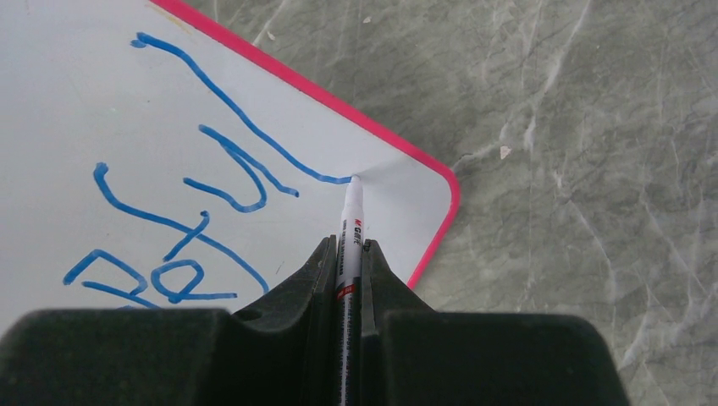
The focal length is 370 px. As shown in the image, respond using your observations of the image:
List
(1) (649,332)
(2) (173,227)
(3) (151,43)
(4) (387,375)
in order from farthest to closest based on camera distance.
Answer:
(1) (649,332) → (2) (173,227) → (3) (151,43) → (4) (387,375)

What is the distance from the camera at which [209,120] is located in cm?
15.7

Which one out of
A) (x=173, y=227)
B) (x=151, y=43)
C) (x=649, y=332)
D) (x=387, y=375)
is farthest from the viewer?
(x=649, y=332)

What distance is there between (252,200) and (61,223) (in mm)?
84

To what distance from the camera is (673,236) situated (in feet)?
0.691

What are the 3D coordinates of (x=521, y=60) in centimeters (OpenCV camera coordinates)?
(10.0, -9.0, 23.4)

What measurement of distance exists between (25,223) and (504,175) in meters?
0.251

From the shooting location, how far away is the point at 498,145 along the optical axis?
237 millimetres

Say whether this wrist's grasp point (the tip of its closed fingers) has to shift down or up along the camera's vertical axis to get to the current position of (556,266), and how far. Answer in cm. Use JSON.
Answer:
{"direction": "down", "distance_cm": 2.2}

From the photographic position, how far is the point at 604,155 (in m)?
0.221

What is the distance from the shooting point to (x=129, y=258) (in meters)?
0.174

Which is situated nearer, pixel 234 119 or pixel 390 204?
pixel 234 119

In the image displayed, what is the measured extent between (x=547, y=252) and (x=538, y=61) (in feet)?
0.397

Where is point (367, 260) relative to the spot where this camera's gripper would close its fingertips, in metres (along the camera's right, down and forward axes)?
(0.006, -0.001, -0.038)

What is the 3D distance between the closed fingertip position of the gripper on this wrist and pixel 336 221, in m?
0.038

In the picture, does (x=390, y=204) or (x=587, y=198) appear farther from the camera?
(x=587, y=198)

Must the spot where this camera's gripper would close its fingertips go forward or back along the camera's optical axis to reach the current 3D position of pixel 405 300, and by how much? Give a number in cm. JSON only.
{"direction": "back", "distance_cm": 6.7}

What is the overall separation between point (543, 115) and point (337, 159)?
141mm

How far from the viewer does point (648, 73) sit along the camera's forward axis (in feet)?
0.705

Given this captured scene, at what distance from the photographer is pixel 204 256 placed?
17.9 centimetres

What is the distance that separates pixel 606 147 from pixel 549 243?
0.067 m

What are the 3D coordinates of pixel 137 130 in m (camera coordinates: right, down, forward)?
(-0.095, -0.029, 0.152)

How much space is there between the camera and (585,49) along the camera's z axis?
0.735 ft

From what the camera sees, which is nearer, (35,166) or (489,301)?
(35,166)

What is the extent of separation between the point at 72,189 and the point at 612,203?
0.918 feet

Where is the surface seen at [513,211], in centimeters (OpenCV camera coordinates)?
(9.5, 0.6, 23.4)

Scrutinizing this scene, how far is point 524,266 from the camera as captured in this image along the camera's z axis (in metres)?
0.232
